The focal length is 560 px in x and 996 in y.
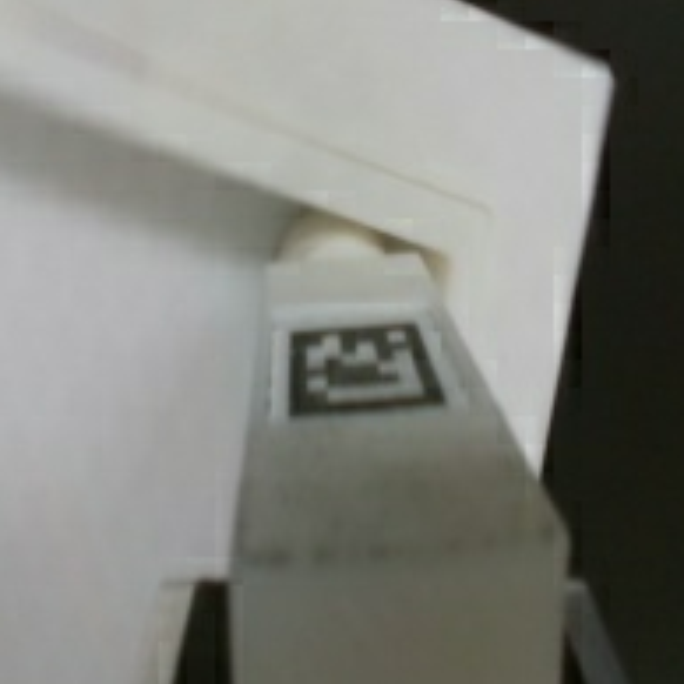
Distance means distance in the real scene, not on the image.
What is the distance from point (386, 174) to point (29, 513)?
104 millimetres

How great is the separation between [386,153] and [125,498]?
0.281 feet

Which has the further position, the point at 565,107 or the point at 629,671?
the point at 629,671

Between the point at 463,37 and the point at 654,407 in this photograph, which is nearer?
the point at 463,37

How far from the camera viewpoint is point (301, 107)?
107mm

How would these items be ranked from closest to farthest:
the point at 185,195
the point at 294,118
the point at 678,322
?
the point at 294,118 → the point at 185,195 → the point at 678,322

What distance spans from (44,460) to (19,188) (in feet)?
0.127

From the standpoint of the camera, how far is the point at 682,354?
0.155m

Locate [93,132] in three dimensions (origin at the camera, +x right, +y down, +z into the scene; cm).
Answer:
(-5.8, -2.8, 12.9)

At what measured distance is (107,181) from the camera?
0.131 meters

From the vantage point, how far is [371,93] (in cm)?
10.8

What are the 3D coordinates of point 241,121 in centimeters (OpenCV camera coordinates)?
(-1.9, -2.4, 10.7)

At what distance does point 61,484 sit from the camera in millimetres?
142

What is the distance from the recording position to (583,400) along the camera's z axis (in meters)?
0.154

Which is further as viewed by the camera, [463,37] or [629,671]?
[629,671]

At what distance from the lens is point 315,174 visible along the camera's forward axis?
0.110 meters

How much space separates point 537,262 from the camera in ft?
0.384

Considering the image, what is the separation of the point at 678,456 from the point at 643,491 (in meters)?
0.011

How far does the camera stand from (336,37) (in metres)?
0.106

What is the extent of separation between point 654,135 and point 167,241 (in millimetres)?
124

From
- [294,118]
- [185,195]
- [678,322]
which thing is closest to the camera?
[294,118]

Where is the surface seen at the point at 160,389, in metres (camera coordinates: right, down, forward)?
(-0.046, 0.007, 0.140)
